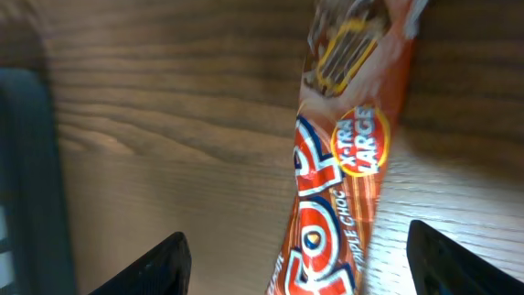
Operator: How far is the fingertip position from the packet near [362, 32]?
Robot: approximately 0.08 metres
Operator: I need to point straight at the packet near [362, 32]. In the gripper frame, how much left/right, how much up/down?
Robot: right: 0.03 metres and up: 0.06 metres
